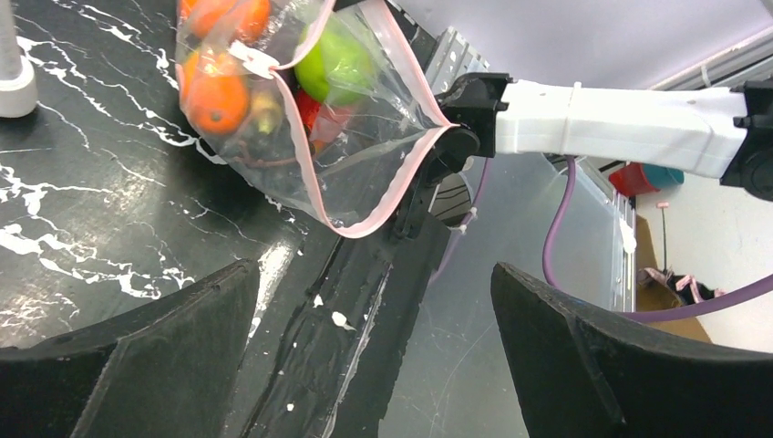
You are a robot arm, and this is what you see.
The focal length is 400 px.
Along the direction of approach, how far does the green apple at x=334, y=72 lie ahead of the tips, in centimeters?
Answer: 20.8
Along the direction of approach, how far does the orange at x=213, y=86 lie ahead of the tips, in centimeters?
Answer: 16.9
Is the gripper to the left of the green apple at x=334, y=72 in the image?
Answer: no
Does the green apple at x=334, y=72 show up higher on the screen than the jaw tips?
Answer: yes
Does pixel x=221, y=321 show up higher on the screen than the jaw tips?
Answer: no
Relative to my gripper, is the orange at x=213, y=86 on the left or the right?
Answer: left
